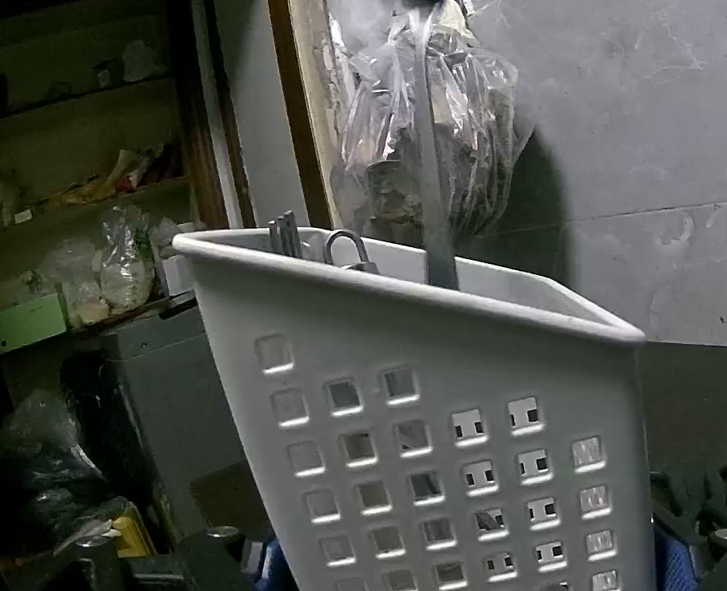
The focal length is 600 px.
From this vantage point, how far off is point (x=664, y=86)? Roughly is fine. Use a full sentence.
Point (x=664, y=86) has a depth from the camera of 52 cm.
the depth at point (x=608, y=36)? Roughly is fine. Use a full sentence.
In this image, the depth of point (x=608, y=36) is roughly 56 cm.
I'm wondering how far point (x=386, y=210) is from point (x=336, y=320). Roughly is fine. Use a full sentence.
The distance separating point (x=336, y=320) and point (x=386, y=210) is roughly 48 cm.
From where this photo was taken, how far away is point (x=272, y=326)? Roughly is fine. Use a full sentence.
The distance from the camera to point (x=272, y=326) is 10 cm.
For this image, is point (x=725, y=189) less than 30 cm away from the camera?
no
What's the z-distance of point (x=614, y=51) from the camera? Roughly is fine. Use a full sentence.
The scene depth at point (x=614, y=51) is 56 cm.
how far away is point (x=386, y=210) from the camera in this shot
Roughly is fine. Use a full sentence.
Point (x=386, y=210) has a depth from the camera of 57 cm.
